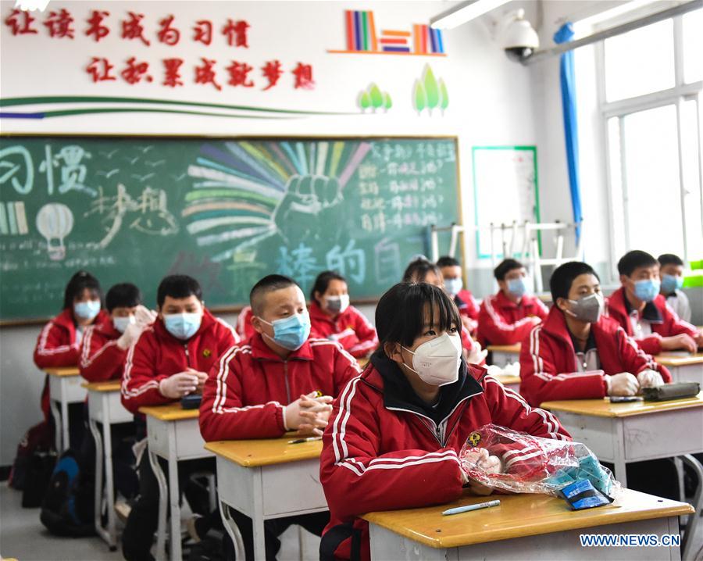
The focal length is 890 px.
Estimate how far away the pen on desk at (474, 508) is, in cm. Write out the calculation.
Edge pixels: (441, 513), (500, 502)
Actual size ≈ 12.1 cm
Apparent size = √((500 - 441)² + (513 - 502)²) = 60 px
Depth = focal length · actual size / apparent size = 890 · 12.1 / 60 = 179.5 cm
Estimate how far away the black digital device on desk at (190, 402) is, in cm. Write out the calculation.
Edge pixels: (180, 401), (201, 401)
Actual size ≈ 8.2 cm
Apparent size = 201 - 180 = 21 px
Depth = focal length · actual size / apparent size = 890 · 8.2 / 21 = 347.5 cm
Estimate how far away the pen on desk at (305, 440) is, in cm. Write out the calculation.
Edge pixels: (288, 442), (321, 437)
Actual size ≈ 10.4 cm
Apparent size = √((321 - 288)² + (442 - 437)²) = 33 px
Depth = focal length · actual size / apparent size = 890 · 10.4 / 33 = 280.5 cm
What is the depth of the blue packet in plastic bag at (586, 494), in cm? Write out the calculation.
Edge pixels: (560, 491), (613, 500)
Actual size ≈ 10.7 cm
Apparent size = √((613 - 560)² + (500 - 491)²) = 54 px
Depth = focal length · actual size / apparent size = 890 · 10.7 / 54 = 176.4 cm
